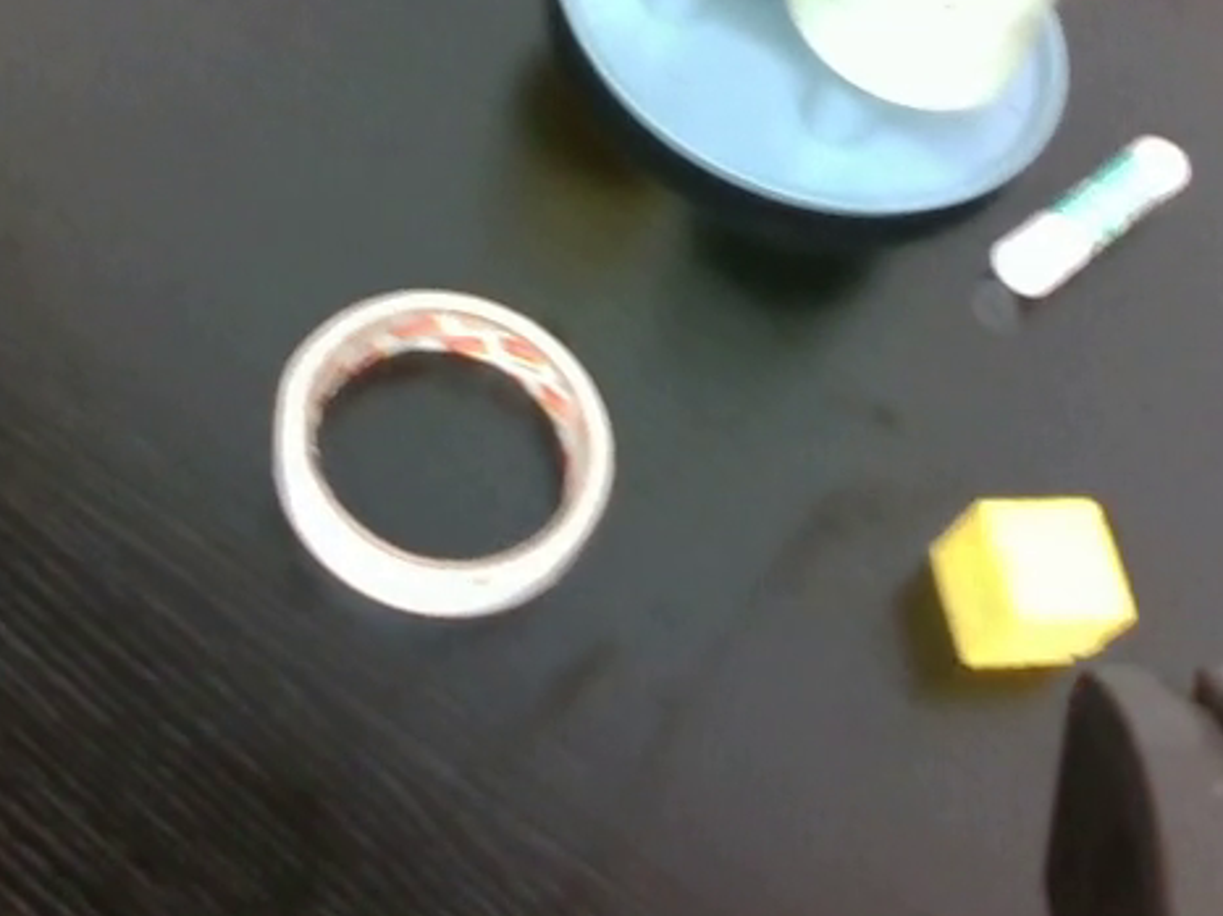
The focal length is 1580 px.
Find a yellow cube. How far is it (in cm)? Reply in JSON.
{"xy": [1032, 581], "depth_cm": 45.1}
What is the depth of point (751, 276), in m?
0.530
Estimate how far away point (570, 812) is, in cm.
42.0
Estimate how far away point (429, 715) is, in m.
0.423
